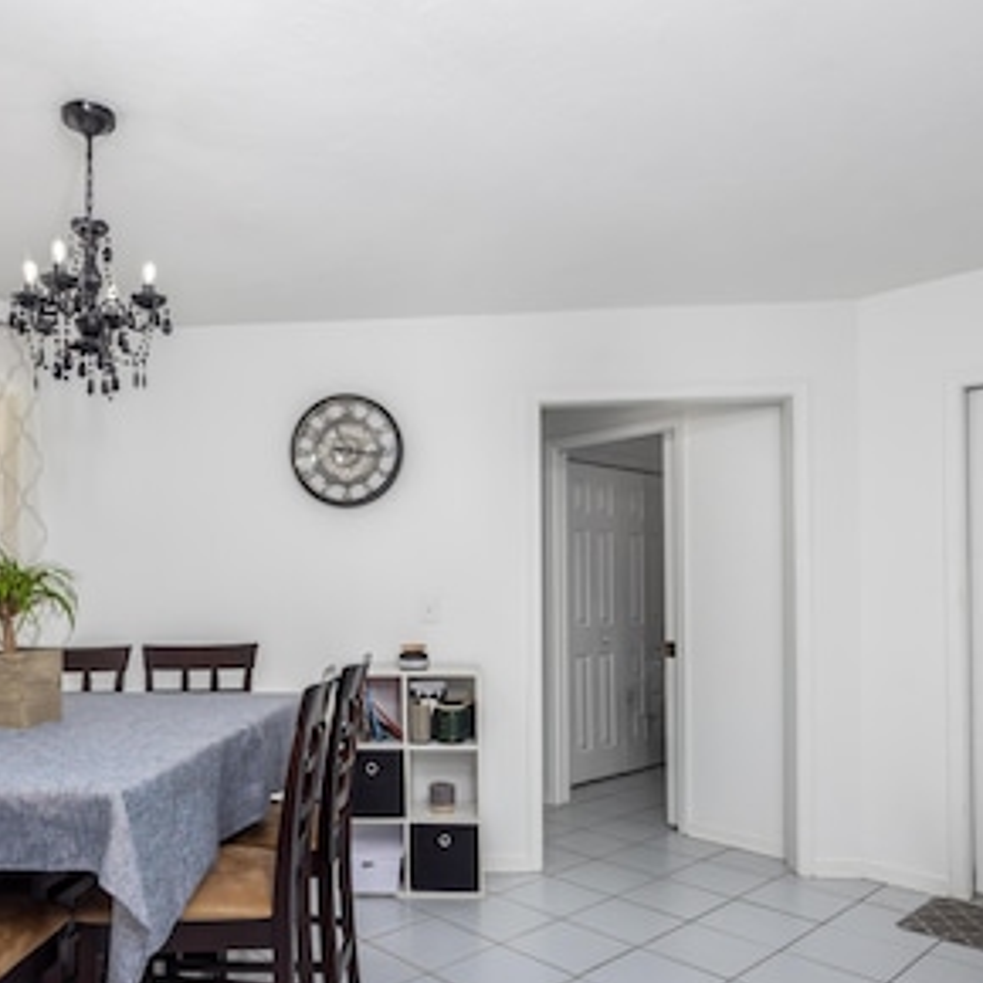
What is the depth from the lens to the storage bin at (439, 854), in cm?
331.2
